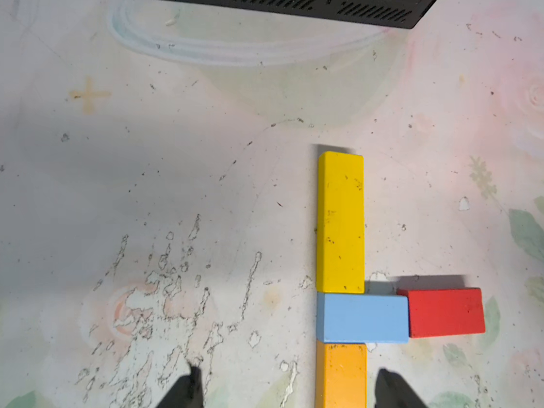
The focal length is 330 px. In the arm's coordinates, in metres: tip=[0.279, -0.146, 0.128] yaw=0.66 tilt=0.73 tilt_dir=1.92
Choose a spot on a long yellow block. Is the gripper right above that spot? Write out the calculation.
Long yellow block: pixel (339, 277)
Spot straight below the gripper: (241, 313)
Gap right in the image ≈ 0.060 m
Gap up in the image ≈ 0.020 m
Image right, in the arm's axes = (cos(yaw), sin(yaw)) = (cos(0.66), sin(0.66)) = (0.790, 0.613)
Image up, in the arm's axes = (-sin(yaw), cos(yaw)) = (-0.613, 0.790)
Move = gap right · image right + gap up · image up = 0.060 · (0.790, 0.613) + 0.020 · (-0.613, 0.790) = (0.035, 0.053) m
Target = tip + move = (0.279, -0.146) + (0.035, 0.053) = (0.314, -0.093) m
Distance to move = √(0.035² + 0.053²) = 0.064 m
Lined up (within 0.02 m)? 0.064 ≥ 0.02, so no
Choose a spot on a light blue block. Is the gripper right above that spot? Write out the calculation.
Light blue block: pixel (355, 317)
Spot straight below the gripper: (241, 313)
Gap right in the image ≈ 0.071 m
Gap up in the image ≈ -0.003 m
Image right, in the arm's axes = (cos(yaw), sin(yaw)) = (cos(0.66), sin(0.66)) = (0.790, 0.613)
Image up, in the arm's axes = (-sin(yaw), cos(yaw)) = (-0.613, 0.790)
Move = gap right · image right + gap up · image up = 0.071 · (0.790, 0.613) + (-0.003) · (-0.613, 0.790) = (0.058, 0.041) m
Target = tip + move = (0.279, -0.146) + (0.058, 0.041) = (0.337, -0.105) m
Distance to move = √(0.058² + 0.041²) = 0.071 m
Lined up (within 0.02 m)? 0.071 ≥ 0.02, so no
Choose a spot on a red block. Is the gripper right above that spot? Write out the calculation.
Red block: pixel (446, 311)
Spot straight below the gripper: (241, 313)
Gap right in the image ≈ 0.138 m
Gap up in the image ≈ -0.002 m
Image right, in the arm's axes = (cos(yaw), sin(yaw)) = (cos(0.66), sin(0.66)) = (0.790, 0.613)
Image up, in the arm's axes = (-sin(yaw), cos(yaw)) = (-0.613, 0.790)
Move = gap right · image right + gap up · image up = 0.138 · (0.790, 0.613) + (-0.002) · (-0.613, 0.790) = (0.110, 0.083) m
Target = tip + move = (0.279, -0.146) + (0.110, 0.083) = (0.389, -0.063) m
Distance to move = √(0.110² + 0.083²) = 0.138 m
Lined up (within 0.02 m)? 0.138 ≥ 0.02, so no
